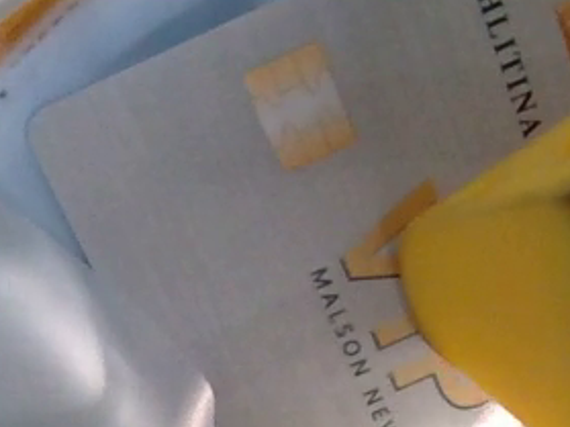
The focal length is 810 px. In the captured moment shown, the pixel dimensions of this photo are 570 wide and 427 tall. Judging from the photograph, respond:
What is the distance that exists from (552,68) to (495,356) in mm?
32

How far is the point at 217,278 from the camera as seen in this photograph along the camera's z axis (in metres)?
0.09

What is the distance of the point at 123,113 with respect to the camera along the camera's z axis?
0.270ft

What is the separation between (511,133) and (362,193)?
0.056 feet

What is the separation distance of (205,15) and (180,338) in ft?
0.12

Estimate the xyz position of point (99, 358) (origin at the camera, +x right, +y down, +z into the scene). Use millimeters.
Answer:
(-19, 15, 82)

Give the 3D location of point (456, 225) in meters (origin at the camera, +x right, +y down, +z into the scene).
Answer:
(0.015, 0.001, 0.074)

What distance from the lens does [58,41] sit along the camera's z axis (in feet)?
0.29

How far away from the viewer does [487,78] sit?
0.284ft

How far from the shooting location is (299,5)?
0.08 meters

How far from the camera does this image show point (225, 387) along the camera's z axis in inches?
3.40

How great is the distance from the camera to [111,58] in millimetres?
87

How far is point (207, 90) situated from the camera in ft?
0.27

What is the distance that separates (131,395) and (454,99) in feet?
0.15

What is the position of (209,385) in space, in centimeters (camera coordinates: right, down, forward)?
(-0.8, 1.9, 8.6)

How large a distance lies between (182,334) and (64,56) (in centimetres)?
3.2

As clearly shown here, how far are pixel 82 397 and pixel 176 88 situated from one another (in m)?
0.03

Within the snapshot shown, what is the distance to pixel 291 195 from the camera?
0.279 feet
